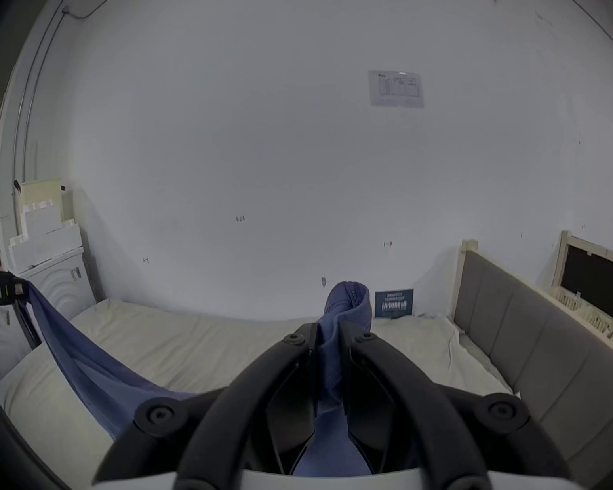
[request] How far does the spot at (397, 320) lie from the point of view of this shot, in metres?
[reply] The spot at (397, 320) sits about 0.892 metres away.
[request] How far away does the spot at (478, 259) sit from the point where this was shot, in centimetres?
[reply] 65.8 centimetres or so.
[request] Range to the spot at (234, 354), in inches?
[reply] It's 30.3 inches away.
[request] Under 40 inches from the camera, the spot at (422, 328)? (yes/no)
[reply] yes
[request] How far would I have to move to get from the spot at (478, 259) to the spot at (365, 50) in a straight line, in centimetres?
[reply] About 94.9 centimetres, straight-line.
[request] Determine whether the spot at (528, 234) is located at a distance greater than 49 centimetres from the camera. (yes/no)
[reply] yes
